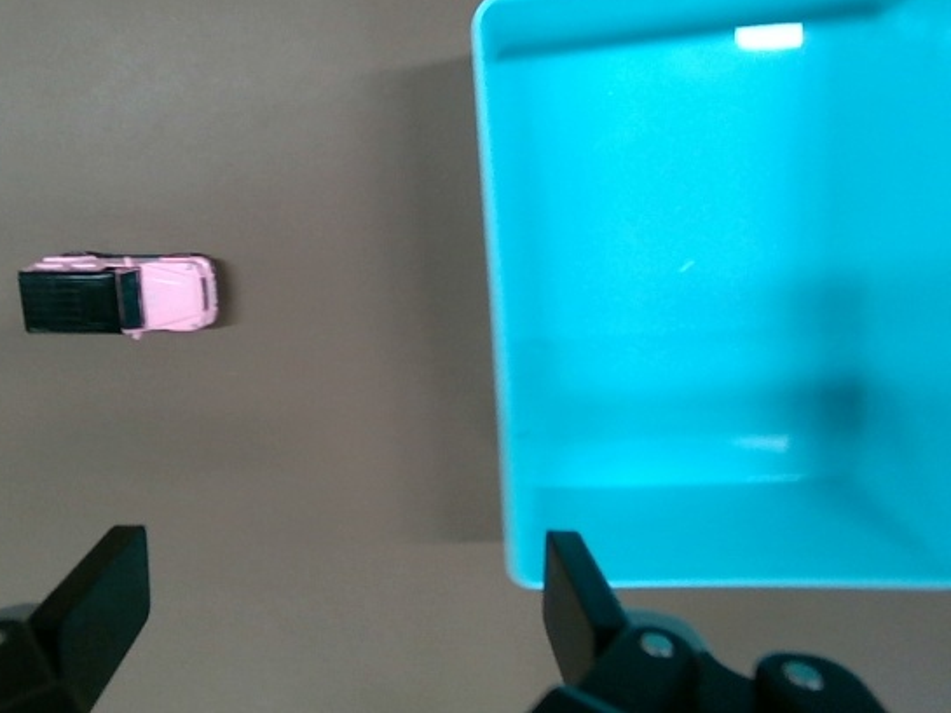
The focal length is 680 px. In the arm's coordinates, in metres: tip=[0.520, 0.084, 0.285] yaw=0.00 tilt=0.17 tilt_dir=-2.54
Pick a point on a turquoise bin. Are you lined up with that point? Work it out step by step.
Turquoise bin: pixel (716, 136)
Spot straight below the gripper: (434, 302)
Error right in the image ~ 0.163 m
Error up in the image ~ 0.101 m
Image right, in the arm's axes = (cos(yaw), sin(yaw)) = (cos(0.00), sin(0.00)) = (1.000, 0.000)
Image up, in the arm's axes = (-sin(yaw), cos(yaw)) = (0.000, 1.000)
Move = error right * image right + error up * image up = 0.163 * (1.000, 0.000) + 0.101 * (0.000, 1.000) = (0.163, 0.101) m
Target = tip + move = (0.520, 0.084) + (0.163, 0.101) = (0.683, 0.185) m
Length of the move = sqrt(0.163**2 + 0.101**2) = 0.192 m
Lined up (within 0.02 m)? 0.192 >= 0.02, so no
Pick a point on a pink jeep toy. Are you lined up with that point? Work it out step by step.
Pink jeep toy: pixel (135, 295)
Spot straight below the gripper: (434, 302)
Error right in the image ~ -0.169 m
Error up in the image ~ 0.013 m
Image right, in the arm's axes = (cos(yaw), sin(yaw)) = (cos(0.00), sin(0.00)) = (1.000, 0.000)
Image up, in the arm's axes = (-sin(yaw), cos(yaw)) = (0.000, 1.000)
Move = error right * image right + error up * image up = -0.169 * (1.000, 0.000) + 0.013 * (0.000, 1.000) = (-0.169, 0.013) m
Target = tip + move = (0.520, 0.084) + (-0.169, 0.013) = (0.351, 0.097) m
Length of the move = sqrt((-0.169)**2 + 0.013**2) = 0.169 m
Lined up (within 0.02 m)? 0.169 >= 0.02, so no
